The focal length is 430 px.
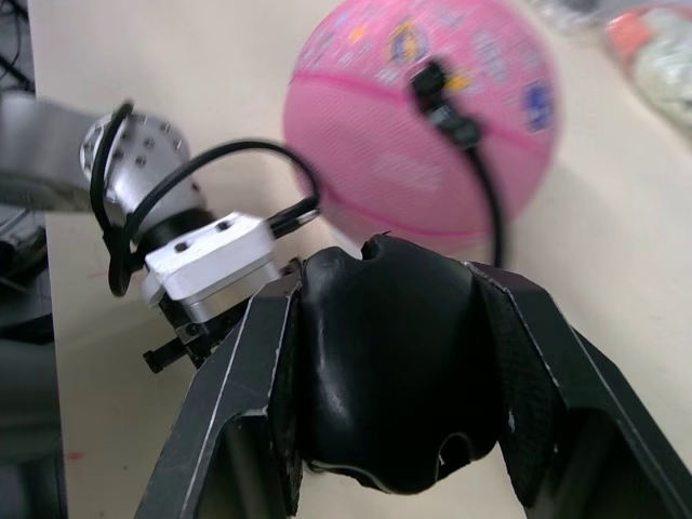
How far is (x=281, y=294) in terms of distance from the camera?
0.079 m

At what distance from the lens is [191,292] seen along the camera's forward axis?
0.619 ft

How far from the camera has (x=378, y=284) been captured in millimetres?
81

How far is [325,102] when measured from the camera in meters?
0.243

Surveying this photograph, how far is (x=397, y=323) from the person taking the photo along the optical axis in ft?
0.252

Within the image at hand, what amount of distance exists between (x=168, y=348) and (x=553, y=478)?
9.37 inches

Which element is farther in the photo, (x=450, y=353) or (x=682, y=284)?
(x=682, y=284)

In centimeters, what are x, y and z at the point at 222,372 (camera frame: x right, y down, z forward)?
(-1.8, 1.7, 6.3)

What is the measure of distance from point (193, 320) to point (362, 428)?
0.506 feet

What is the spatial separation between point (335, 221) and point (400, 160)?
62 mm

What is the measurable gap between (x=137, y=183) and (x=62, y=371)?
5.10 inches

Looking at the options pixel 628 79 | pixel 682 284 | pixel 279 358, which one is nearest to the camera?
pixel 279 358

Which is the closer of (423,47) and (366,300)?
(366,300)

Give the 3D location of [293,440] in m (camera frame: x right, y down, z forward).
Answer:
(-0.008, 0.030, 0.068)

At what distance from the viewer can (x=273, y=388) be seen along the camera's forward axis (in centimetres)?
6.1

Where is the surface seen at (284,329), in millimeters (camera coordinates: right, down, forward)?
(-10, 12, 70)

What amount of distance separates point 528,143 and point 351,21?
0.124 meters

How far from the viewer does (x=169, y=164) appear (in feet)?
0.804

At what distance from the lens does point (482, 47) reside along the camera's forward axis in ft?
0.739

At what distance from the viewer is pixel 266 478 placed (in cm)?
6.1

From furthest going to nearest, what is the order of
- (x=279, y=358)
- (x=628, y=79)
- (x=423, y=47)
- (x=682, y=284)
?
(x=628, y=79) > (x=682, y=284) > (x=423, y=47) > (x=279, y=358)

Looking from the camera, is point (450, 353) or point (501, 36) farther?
point (501, 36)
